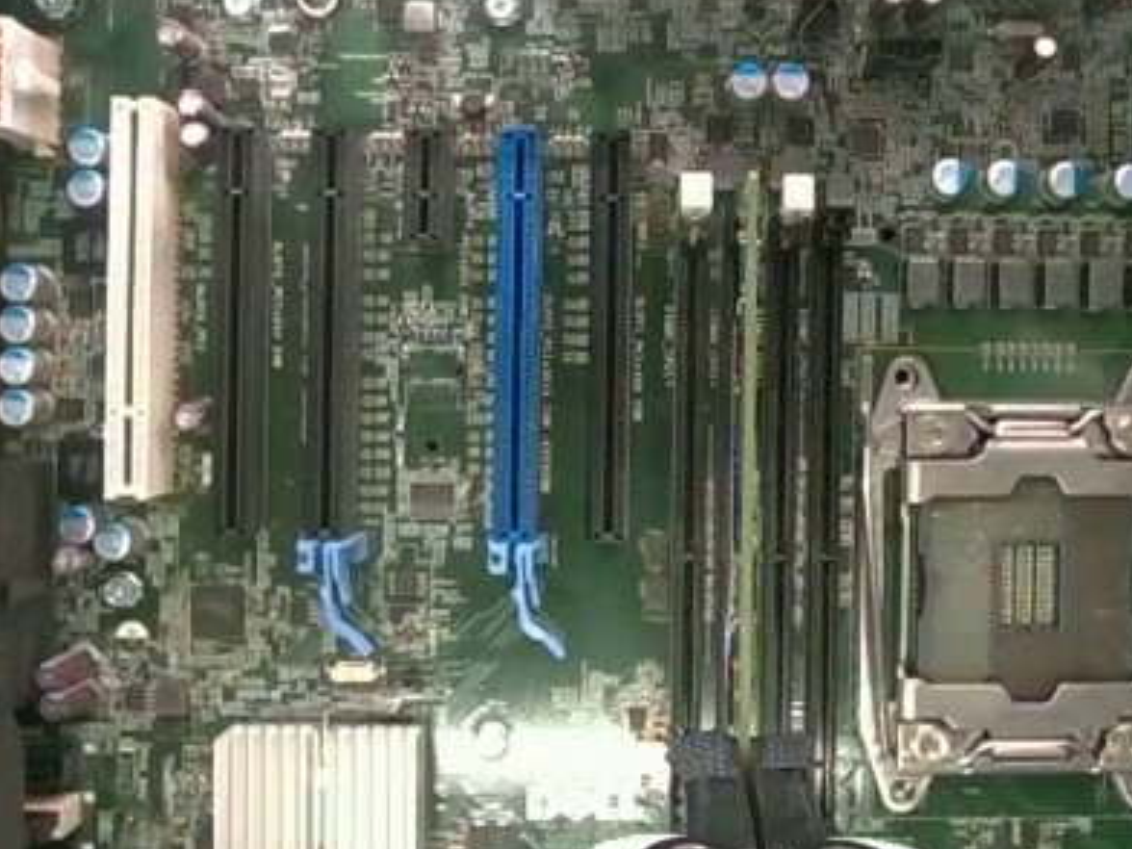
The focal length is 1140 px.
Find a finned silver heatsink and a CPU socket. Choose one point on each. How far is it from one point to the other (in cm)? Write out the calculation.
Finned silver heatsink: pixel (316, 818), depth ~ 24.7 cm
CPU socket: pixel (1029, 581), depth ~ 25.7 cm
Difference across the image ~ 16.6 cm
Depth difference = 25.7 - 24.7 = 1.0 cm
Distance = sqrt(difference across the image**2 + depth difference**2) = sqrt(16.6**2 + 1.0**2) = 16.6 cm
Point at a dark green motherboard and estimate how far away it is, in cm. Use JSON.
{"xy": [425, 477], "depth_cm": 25.6}
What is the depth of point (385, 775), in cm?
24.8
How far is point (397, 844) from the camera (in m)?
0.248
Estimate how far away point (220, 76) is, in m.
0.254
